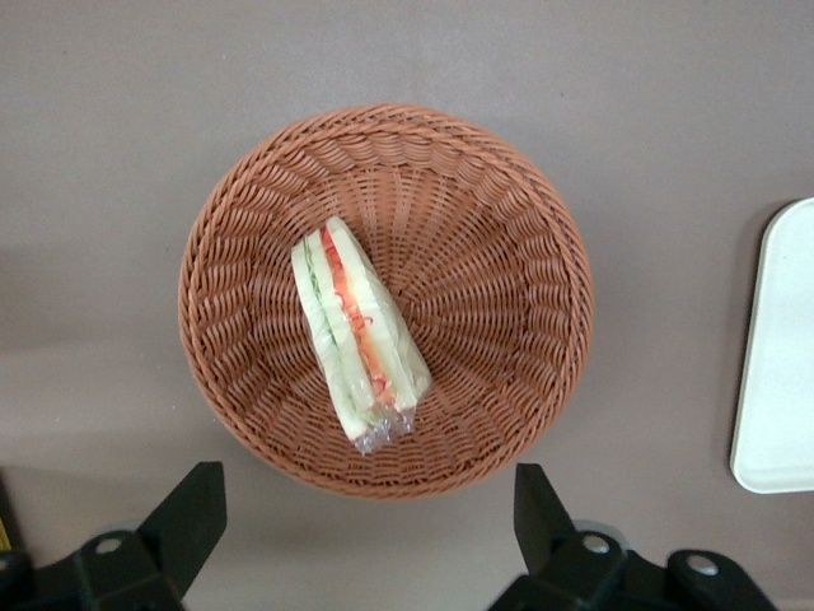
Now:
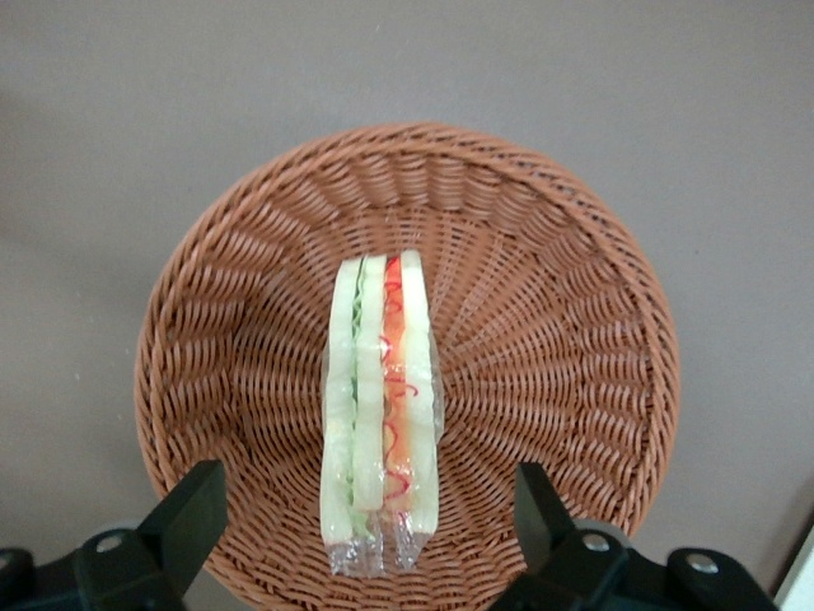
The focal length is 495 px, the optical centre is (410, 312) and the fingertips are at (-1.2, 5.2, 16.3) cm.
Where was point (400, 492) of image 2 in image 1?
[382, 390]
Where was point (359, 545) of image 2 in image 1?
[371, 432]
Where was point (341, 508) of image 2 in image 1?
[352, 416]
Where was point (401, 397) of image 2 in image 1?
[362, 328]
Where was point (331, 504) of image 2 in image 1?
[345, 416]
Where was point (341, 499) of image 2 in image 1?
[349, 411]
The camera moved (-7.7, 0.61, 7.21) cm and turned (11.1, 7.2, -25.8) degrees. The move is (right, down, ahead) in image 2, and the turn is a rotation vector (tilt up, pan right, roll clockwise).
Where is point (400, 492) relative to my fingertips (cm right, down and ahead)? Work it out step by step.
Match in image 1: (382, 390)
Lens distortion: small
Corrected for the turn = (382, 390) rotated by (-11.1, -7.2, 25.8) degrees = (262, 456)
Disparity in x = 262 - 400 = -138 px
Pixels from centre = 262 - 410 = -148 px
Depth = (focal length × move right - pixels from centre × move ahead) / disparity = (495 × (-7.7) - (-148) × 7.21) / (-138) = (-3811.5 - (-1067.08)) / (-138) = -2744.42 / (-138) = 19.9 cm
Right of the camera = (x - centre x) × depth / focal length = (400 - 410) × 19.9 / 495 = -0.4 cm
Down from the camera = (y - centre y) × depth / focal length = (492 - 312) × 19.9 / 495 = 7.2 cm
From the fingertips = (right, down, depth) - fingertips = (-0.4, 7.2, 19.9) - (-1.2, 5.2, 16.3) = (0.8, 2.0, 3.6) cm
If I closed now, would that point be between the fingertips? no
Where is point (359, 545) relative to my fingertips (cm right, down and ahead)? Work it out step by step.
Match in image 1: (371, 432)
Lens distortion: small
Corrected for the turn = (371, 432) rotated by (-11.1, -7.2, 25.8) degrees = (229, 494)
Disparity in x = 229 - 359 = -130 px
Pixels from centre = 229 - 410 = -181 px
Depth = (focal length × move right - pixels from centre × move ahead) / disparity = (495 × (-7.7) - (-181) × 7.21) / (-130) = (-3811.5 - (-1305.01)) / (-130) = -2506.49 / (-130) = 19.3 cm
Right of the camera = (x - centre x) × depth / focal length = (359 - 410) × 19.3 / 495 = -2.0 cm
Down from the camera = (y - centre y) × depth / focal length = (545 - 312) × 19.3 / 495 = 9.1 cm
From the fingertips = (right, down, depth) - fingertips = (-2.0, 9.1, 19.3) - (-1.2, 5.2, 16.3) = (-0.8, 3.9, 3.0) cm
If I closed now, would that point be between the fingertips? no
